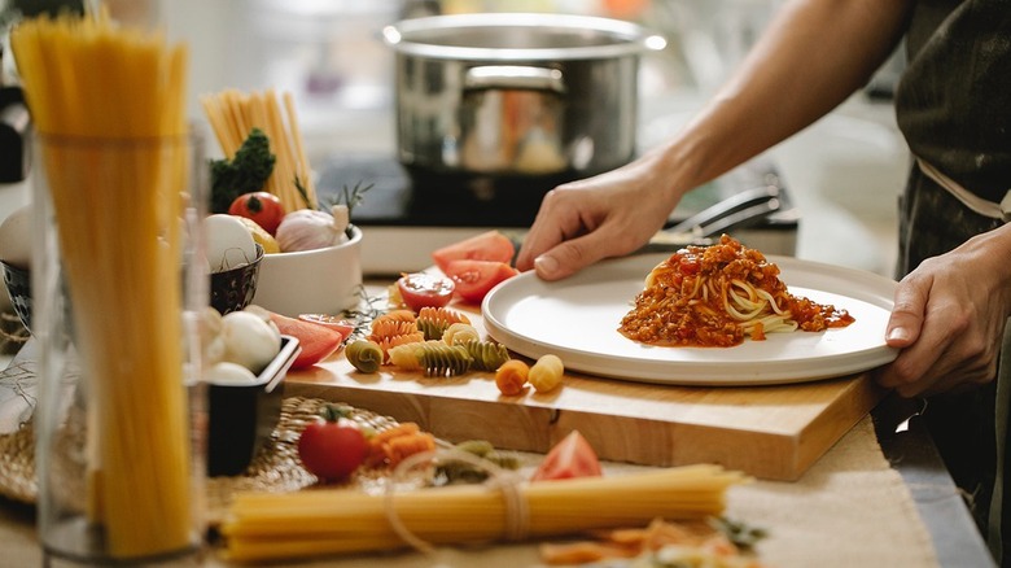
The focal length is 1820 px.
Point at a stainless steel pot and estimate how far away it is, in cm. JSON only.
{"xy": [517, 94], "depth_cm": 156.6}
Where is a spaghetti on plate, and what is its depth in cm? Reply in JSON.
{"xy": [720, 300], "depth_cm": 118.7}
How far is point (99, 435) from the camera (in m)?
0.920
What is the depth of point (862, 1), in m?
1.446
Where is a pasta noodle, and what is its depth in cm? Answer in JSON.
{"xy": [119, 258], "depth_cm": 90.5}
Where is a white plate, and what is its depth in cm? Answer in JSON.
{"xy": [745, 363], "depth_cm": 112.5}
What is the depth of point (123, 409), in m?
0.916
